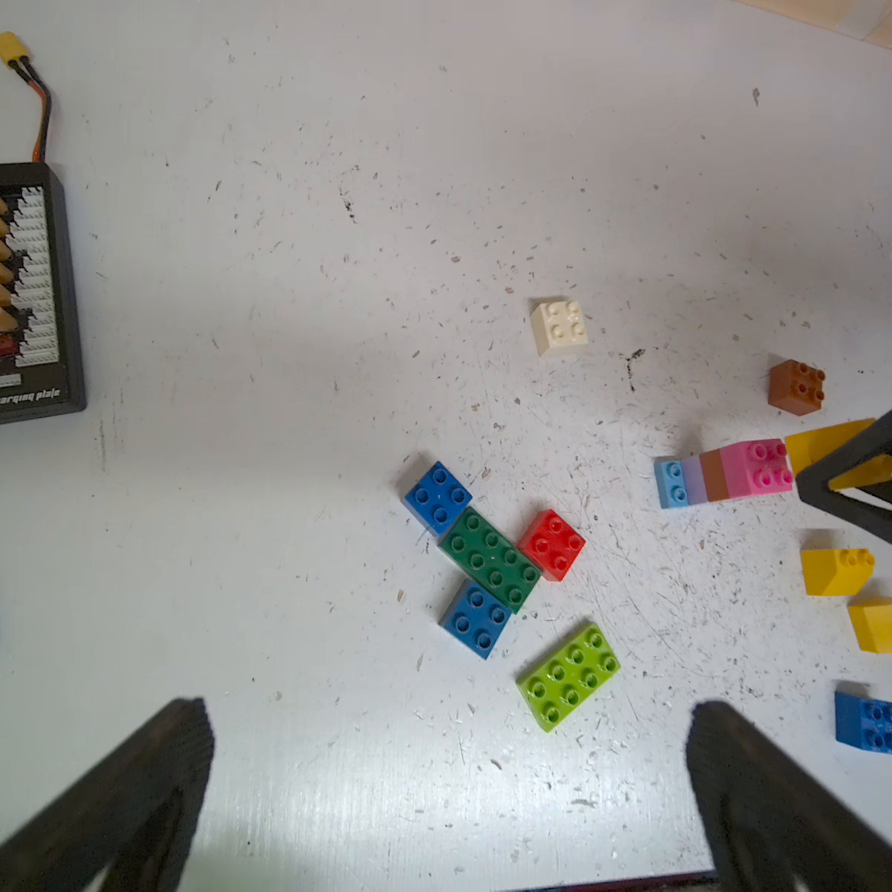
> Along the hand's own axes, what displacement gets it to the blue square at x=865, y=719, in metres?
right by 0.287 meters, down by 0.224 meters, forward by 0.162 meters
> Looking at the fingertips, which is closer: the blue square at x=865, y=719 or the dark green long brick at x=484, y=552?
the dark green long brick
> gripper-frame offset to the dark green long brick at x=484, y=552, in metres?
right by 0.022 meters, down by 0.110 meters, forward by 0.189 meters
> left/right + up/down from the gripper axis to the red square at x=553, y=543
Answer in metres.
right by 0.067 meters, down by 0.109 meters
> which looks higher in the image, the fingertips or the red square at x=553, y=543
the red square at x=553, y=543
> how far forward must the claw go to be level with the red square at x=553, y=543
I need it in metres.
about 0.196 meters
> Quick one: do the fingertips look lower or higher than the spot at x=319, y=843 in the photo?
higher
